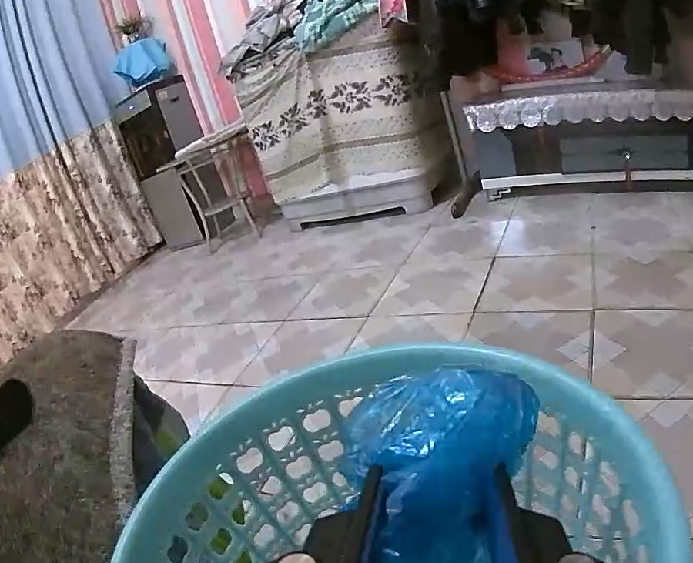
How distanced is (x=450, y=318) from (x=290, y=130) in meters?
1.203

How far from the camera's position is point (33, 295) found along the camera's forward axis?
7.722ft

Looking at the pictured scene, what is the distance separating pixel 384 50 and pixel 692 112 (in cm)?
115.1

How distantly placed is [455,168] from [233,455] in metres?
1.990

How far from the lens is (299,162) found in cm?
204.7

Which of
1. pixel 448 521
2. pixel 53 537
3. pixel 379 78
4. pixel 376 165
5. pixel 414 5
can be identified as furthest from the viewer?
pixel 376 165

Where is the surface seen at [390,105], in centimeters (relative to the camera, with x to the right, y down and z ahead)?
(14.5, -68.9, 176.1)

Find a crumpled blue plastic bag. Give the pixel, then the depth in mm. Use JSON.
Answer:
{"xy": [440, 439], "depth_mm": 117}

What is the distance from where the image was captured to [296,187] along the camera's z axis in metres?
2.123

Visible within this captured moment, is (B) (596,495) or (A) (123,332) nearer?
(B) (596,495)

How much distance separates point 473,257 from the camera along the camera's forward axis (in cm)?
145.9

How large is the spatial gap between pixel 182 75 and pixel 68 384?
274.8 cm

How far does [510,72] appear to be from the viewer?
1.832 meters

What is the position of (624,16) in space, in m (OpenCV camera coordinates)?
(0.830, -0.911, 1.178)

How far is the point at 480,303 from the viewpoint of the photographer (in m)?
1.216

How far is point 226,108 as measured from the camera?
265.2 centimetres

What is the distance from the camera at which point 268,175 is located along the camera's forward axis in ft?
7.113

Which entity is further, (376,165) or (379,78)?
(376,165)
